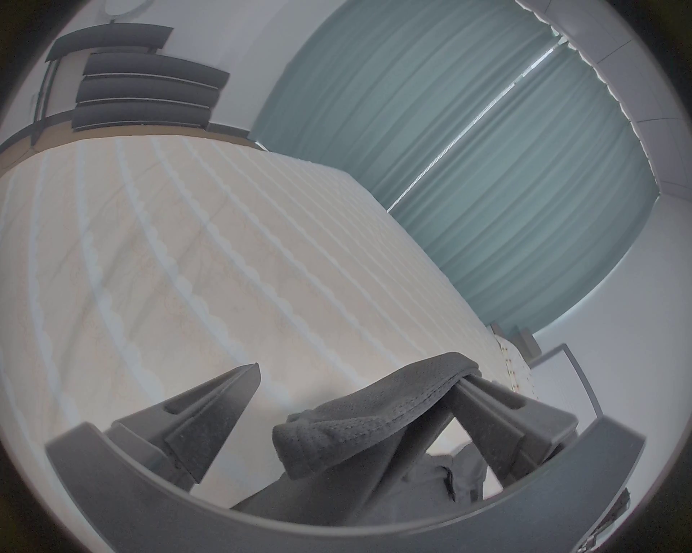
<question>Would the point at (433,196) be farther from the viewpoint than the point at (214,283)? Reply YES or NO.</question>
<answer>YES.</answer>
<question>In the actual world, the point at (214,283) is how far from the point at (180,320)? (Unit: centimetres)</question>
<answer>Around 5.5 centimeters.</answer>
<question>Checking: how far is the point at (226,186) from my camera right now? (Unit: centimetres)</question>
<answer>Around 27.9 centimeters.</answer>
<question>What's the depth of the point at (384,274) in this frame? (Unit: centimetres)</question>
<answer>Around 45.7 centimeters.</answer>
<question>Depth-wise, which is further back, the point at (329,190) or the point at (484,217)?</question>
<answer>The point at (484,217).</answer>
